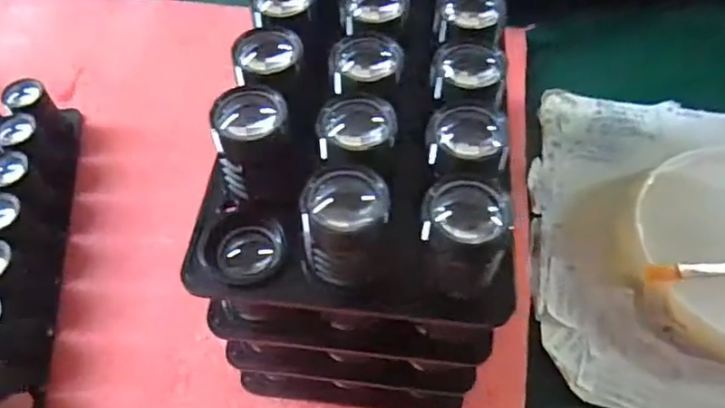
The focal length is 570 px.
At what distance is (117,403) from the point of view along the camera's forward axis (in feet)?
0.821

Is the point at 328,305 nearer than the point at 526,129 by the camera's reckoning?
Yes

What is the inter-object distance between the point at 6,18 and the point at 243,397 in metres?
0.323

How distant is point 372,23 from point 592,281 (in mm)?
183

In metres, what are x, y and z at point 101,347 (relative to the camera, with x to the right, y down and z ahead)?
(-0.124, 0.069, 0.263)

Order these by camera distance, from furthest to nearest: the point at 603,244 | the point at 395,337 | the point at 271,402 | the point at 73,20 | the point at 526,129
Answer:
the point at 73,20
the point at 526,129
the point at 603,244
the point at 271,402
the point at 395,337

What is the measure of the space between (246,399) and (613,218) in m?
0.216

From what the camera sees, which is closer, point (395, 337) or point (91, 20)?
point (395, 337)

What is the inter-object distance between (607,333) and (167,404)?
8.33 inches

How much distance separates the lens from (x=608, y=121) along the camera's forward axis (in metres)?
0.354

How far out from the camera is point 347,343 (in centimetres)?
19.3

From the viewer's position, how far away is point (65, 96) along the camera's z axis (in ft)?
1.165

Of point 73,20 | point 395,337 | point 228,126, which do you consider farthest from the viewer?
point 73,20

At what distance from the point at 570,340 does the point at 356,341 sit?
13.1 cm

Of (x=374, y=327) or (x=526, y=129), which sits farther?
(x=526, y=129)

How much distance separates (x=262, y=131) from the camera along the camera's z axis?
161mm

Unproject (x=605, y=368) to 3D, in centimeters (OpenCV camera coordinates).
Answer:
(11.4, 7.8, 26.8)

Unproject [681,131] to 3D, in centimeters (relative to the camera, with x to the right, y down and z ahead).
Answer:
(19.2, -4.3, 34.9)

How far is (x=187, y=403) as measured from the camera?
25.0cm

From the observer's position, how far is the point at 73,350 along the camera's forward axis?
0.262 metres

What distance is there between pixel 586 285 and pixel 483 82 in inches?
6.40

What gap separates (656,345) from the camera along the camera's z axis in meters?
0.274

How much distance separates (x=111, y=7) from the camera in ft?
1.329
